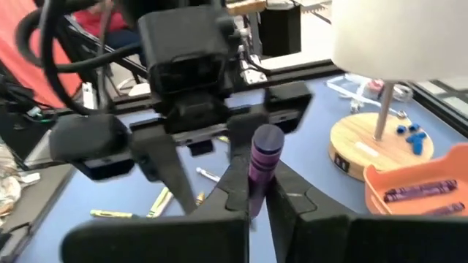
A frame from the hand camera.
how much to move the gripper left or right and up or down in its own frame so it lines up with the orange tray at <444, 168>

It's 27.1 cm right and 10.3 cm down in the gripper's frame.

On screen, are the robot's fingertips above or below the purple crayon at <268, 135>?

The robot's fingertips appear below the purple crayon at <268, 135> in the frame.

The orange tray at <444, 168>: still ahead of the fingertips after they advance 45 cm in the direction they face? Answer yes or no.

no

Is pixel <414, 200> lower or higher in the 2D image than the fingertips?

In the 2D image, pixel <414, 200> appears lower than the fingertips.

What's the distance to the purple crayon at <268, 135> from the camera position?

7.6 cm, roughly.

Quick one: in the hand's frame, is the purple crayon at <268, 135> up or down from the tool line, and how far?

Go 2.8 cm up.

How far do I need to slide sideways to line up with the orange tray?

About 27.1 cm right, I think.

